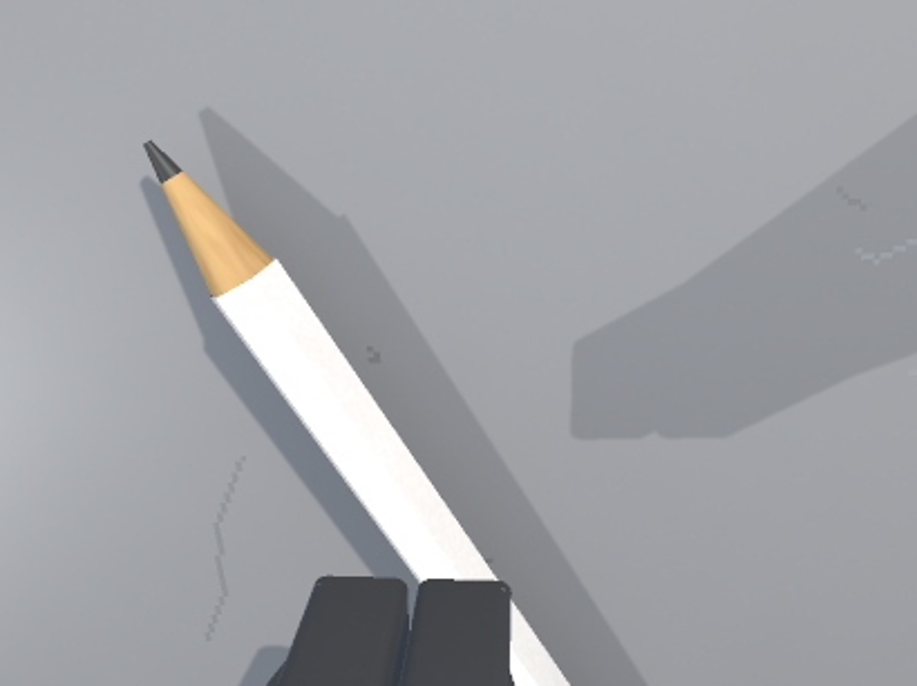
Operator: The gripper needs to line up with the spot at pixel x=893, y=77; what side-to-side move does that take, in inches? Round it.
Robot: 2 inches right
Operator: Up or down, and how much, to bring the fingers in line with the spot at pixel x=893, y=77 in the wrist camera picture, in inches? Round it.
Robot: 2 inches up
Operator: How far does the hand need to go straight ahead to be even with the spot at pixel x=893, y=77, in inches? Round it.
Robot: About 1 inch
